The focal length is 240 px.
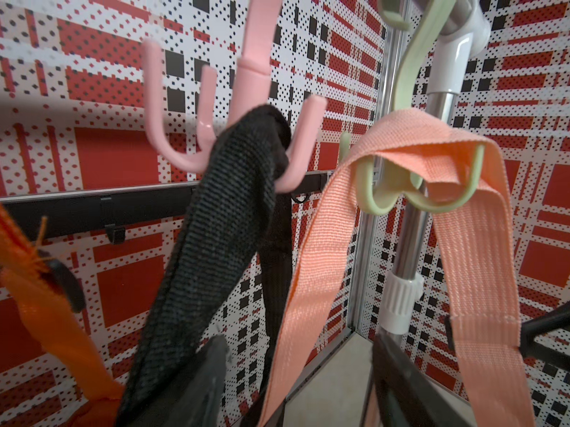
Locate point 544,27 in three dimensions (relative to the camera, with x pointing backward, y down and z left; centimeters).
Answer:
(-39.5, -30.7, -45.8)

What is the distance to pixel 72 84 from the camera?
0.704 ft

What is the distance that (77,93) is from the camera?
0.218 meters

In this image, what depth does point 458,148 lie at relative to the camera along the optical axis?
0.110 m

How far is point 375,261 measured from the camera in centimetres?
70.0

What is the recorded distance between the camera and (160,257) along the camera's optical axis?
31.5 cm

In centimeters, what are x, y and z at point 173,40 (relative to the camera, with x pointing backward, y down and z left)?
(-25.6, -17.0, 11.6)

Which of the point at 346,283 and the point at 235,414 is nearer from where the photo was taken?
the point at 235,414

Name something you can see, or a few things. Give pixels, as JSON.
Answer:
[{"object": "black strap", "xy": [225, 207]}]

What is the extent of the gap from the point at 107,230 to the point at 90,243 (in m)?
0.056

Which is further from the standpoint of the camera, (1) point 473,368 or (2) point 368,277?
(2) point 368,277

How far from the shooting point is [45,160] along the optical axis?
217 millimetres

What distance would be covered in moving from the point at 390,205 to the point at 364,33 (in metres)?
0.508

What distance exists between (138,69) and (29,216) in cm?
15.2

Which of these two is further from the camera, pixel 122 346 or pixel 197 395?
pixel 122 346

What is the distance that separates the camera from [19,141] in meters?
0.204

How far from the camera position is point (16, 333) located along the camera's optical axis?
0.785 ft

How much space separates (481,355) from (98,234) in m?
0.355
